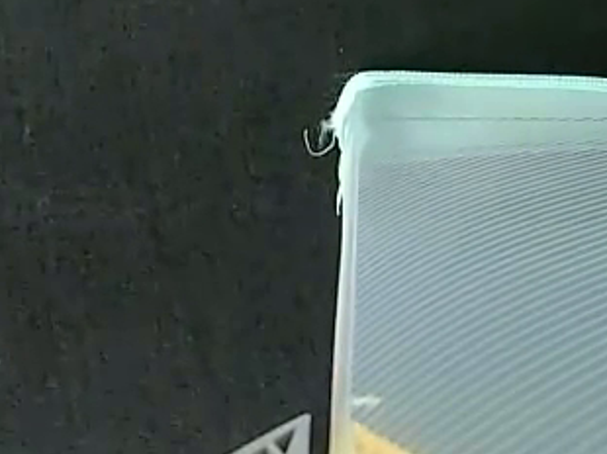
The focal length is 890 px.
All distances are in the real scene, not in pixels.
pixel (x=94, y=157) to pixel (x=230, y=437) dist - 91 millimeters
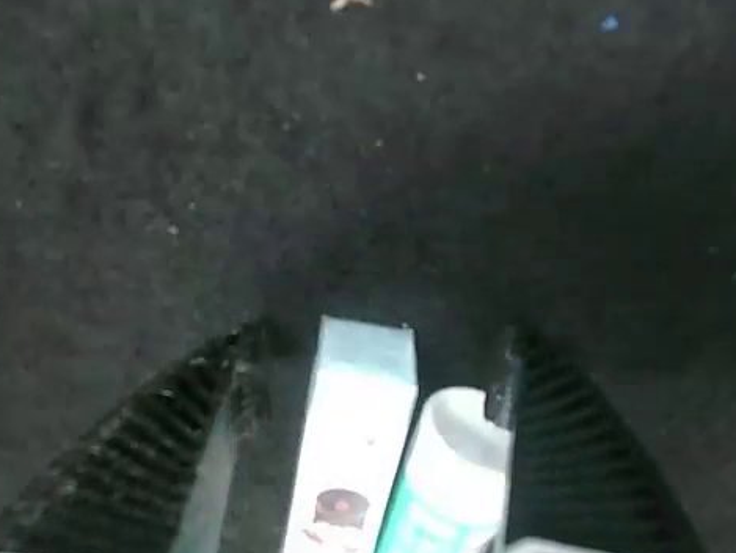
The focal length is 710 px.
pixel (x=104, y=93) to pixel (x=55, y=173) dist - 19 millimeters
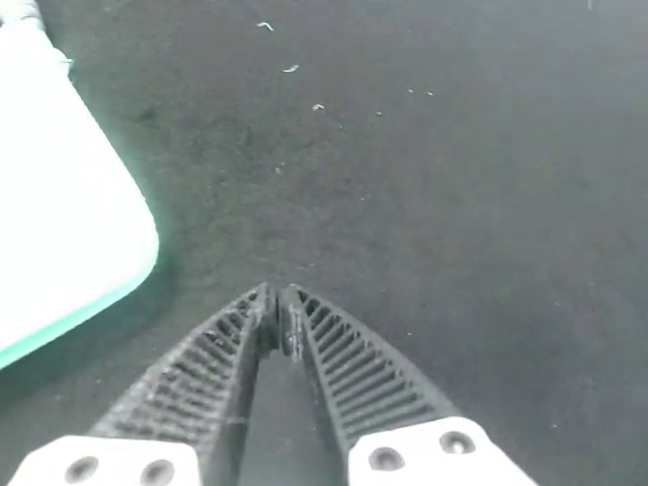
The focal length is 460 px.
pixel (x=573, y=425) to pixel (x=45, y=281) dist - 209 millimeters
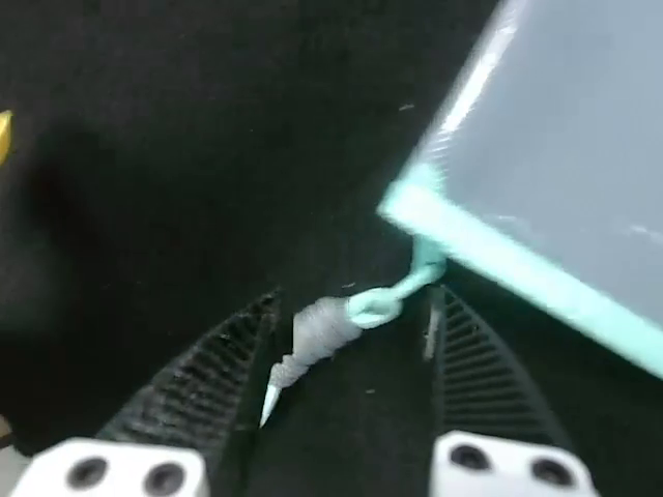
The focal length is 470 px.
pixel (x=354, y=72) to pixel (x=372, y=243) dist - 57 millimeters
